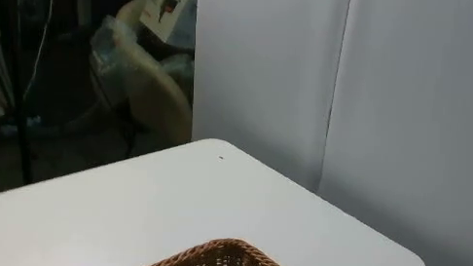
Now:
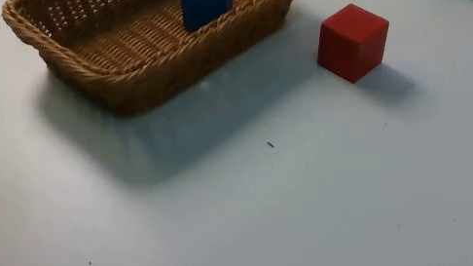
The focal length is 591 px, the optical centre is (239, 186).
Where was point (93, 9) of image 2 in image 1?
out of view
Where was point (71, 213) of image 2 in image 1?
out of view
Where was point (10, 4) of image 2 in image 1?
out of view
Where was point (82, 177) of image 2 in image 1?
out of view
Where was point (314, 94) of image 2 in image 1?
out of view
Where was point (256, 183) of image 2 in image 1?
out of view
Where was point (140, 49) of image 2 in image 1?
out of view
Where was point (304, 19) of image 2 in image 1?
out of view
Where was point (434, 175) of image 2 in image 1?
out of view
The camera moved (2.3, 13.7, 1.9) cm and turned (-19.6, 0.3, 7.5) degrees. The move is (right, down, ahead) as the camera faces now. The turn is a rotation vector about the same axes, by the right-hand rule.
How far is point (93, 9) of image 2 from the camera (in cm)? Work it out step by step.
In image 1: out of view, so can't triangulate
Depth by eye: about 66.3 cm
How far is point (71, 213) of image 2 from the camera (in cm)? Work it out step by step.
In image 1: out of view, so can't triangulate
Depth by eye: about 50.1 cm
